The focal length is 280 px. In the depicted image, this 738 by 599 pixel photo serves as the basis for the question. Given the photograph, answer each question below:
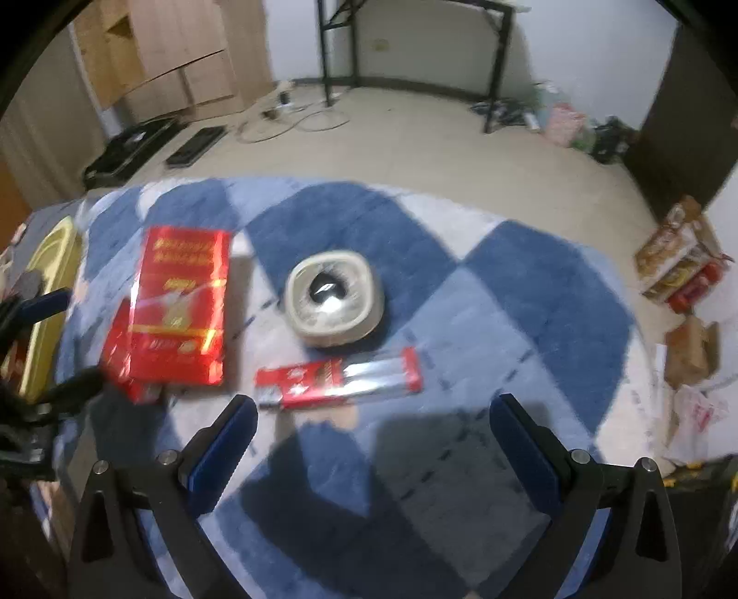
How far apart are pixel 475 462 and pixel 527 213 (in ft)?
3.382

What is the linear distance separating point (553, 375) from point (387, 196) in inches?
6.51

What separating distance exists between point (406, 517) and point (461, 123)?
1.596 m

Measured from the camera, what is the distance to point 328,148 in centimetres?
104.6

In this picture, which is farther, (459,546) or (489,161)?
(489,161)

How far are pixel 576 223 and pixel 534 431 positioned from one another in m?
1.164

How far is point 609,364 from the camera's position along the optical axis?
0.137m

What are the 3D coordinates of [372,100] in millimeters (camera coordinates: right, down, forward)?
(14, -1326, 1250)

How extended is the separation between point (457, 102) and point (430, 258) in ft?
5.775

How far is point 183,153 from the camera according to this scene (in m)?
1.081

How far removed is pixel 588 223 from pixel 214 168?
64.70 inches

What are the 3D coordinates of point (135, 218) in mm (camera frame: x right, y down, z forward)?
(-247, -121, 210)

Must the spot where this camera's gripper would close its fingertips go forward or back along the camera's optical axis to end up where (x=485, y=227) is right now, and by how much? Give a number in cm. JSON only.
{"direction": "forward", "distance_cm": 5.1}

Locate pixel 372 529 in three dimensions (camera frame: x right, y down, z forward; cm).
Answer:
(0.1, 9.6, 11.7)

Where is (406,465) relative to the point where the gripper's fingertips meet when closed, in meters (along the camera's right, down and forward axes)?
(0.017, 0.028, 0.000)

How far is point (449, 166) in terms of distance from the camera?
0.972 metres

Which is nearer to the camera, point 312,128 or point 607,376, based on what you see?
point 607,376

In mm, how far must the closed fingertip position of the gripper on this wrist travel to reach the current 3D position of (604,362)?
149

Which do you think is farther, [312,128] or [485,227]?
[312,128]

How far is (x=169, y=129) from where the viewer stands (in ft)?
3.800

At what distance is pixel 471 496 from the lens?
0.395ft

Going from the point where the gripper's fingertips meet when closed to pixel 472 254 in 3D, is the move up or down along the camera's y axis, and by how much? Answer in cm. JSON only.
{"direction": "up", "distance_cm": 8.7}

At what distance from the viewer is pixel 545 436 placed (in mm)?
73

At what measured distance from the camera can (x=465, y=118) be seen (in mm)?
1152

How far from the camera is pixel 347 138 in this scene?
1.077 metres

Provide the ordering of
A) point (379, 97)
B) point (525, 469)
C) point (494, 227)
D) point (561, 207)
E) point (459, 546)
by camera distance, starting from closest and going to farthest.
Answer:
1. point (525, 469)
2. point (459, 546)
3. point (494, 227)
4. point (561, 207)
5. point (379, 97)

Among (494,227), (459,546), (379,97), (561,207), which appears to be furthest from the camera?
(379,97)
